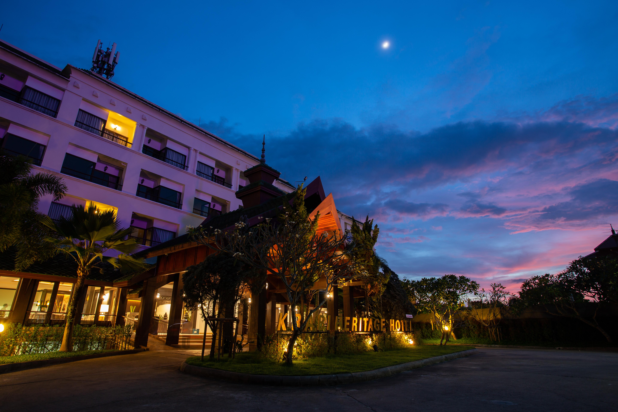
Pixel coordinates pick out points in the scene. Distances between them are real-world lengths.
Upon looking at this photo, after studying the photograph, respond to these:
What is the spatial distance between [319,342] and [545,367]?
24.0ft

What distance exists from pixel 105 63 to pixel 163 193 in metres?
15.0

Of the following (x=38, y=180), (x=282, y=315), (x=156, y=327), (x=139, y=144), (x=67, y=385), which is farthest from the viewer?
(x=139, y=144)

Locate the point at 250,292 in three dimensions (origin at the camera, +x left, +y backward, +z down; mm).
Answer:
(2279, -12242, 3382)

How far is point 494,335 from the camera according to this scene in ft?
79.7

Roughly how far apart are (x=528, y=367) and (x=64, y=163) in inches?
1217

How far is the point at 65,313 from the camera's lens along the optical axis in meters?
18.2

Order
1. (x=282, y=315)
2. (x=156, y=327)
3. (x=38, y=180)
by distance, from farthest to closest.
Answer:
(x=156, y=327) > (x=282, y=315) > (x=38, y=180)

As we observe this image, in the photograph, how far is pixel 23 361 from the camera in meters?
9.59

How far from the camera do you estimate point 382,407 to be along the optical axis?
535 centimetres

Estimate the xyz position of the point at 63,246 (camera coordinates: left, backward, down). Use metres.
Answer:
(16.76, -21.48, 2.74)

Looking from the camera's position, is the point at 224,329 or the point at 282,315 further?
the point at 282,315

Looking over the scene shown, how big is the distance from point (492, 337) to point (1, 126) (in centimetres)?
3946

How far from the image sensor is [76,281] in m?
13.9

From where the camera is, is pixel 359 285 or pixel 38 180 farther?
pixel 359 285

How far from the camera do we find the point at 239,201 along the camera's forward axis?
3644 cm

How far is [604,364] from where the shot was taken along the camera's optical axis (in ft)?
34.9

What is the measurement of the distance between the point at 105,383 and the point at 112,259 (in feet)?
24.4

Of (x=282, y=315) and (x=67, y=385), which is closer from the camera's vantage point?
(x=67, y=385)

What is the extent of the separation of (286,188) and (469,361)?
32.4 meters

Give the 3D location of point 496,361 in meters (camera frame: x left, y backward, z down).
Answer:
(-7.34, -12.33, 6.09)

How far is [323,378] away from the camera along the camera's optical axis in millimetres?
7418

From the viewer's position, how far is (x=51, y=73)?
24281mm
